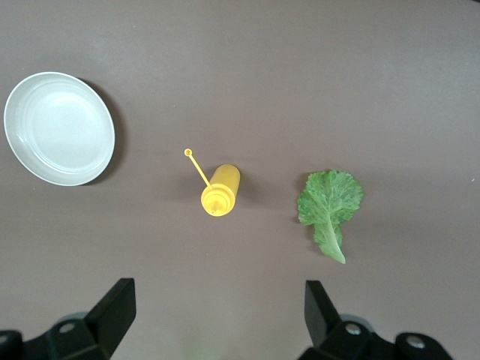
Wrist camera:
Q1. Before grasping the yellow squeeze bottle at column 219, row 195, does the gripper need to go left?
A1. Yes.

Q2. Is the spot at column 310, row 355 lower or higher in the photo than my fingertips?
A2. Lower.

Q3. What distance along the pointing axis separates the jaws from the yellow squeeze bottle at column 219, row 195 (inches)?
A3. ~9.2 in.

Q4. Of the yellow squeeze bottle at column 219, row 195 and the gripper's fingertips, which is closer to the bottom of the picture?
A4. The gripper's fingertips.

